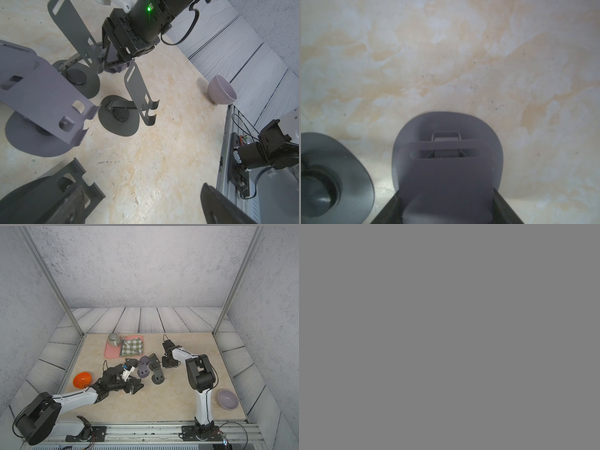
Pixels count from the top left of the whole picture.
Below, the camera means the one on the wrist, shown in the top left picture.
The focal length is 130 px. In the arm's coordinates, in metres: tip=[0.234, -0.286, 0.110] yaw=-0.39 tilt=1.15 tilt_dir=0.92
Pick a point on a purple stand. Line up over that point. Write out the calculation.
Purple stand: pixel (33, 92)
Where the gripper would land: (102, 199)
Gap right in the picture ≈ -0.098 m
Gap up in the picture ≈ 0.073 m
Picture right, in the arm's axes = (cos(yaw), sin(yaw)) = (cos(-0.39), sin(-0.39)) = (0.925, -0.380)
Picture up, in the arm's axes = (-sin(yaw), cos(yaw)) = (0.380, 0.925)
Move = gap right · picture right + gap up · picture up = -0.098 · (0.925, -0.380) + 0.073 · (0.380, 0.925) = (-0.063, 0.105) m
New position = tip + move = (0.234, -0.286) + (-0.063, 0.105) = (0.171, -0.181) m
Length of the move = √((-0.063)² + 0.105²) = 0.122 m
Lined up already (within 0.02 m)? 0.122 ≥ 0.02, so no
